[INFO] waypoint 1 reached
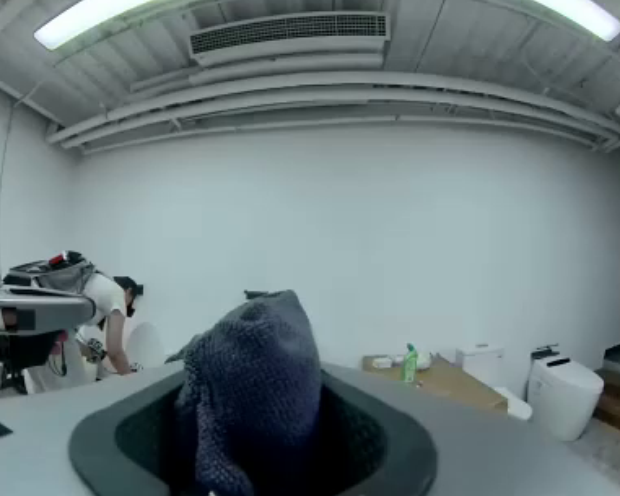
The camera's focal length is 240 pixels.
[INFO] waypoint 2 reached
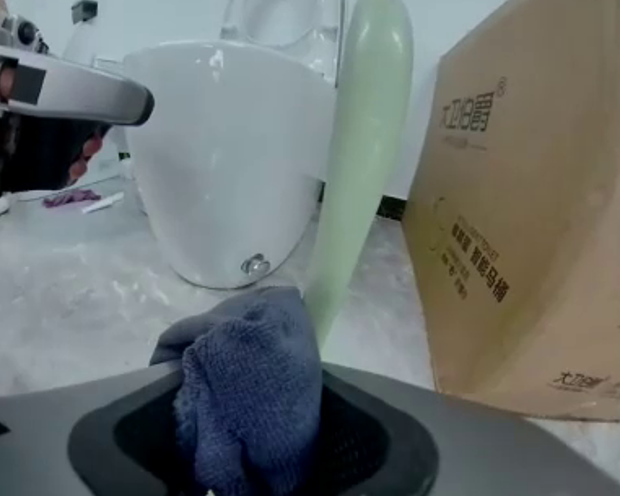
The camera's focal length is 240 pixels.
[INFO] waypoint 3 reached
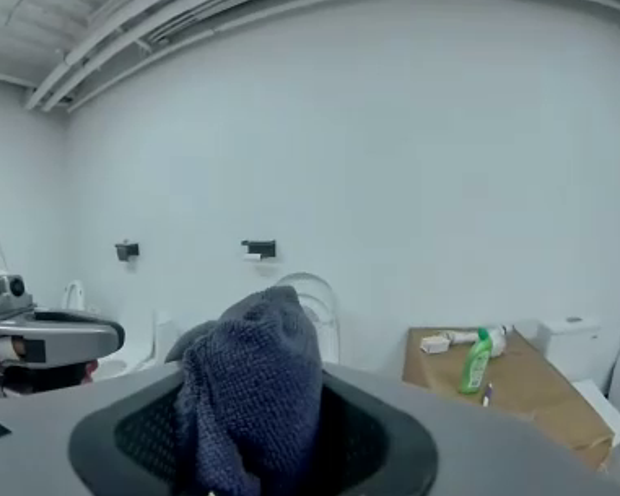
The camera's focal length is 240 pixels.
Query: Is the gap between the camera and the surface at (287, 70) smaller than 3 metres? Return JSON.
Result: {"answer": true}
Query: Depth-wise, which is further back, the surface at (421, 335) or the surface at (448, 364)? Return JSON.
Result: {"answer": "surface at (421, 335)"}
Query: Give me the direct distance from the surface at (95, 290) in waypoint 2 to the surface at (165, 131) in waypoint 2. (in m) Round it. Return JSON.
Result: {"answer_m": 0.4}
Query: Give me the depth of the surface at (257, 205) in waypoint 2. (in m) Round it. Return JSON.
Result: {"answer_m": 0.4}
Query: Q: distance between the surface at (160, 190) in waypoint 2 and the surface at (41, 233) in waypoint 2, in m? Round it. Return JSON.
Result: {"answer_m": 0.6}
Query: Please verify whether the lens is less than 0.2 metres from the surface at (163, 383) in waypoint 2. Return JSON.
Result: {"answer": true}
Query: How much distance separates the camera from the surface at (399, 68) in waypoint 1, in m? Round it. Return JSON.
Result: {"answer_m": 1.8}
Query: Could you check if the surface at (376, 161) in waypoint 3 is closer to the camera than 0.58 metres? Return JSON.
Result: {"answer": false}
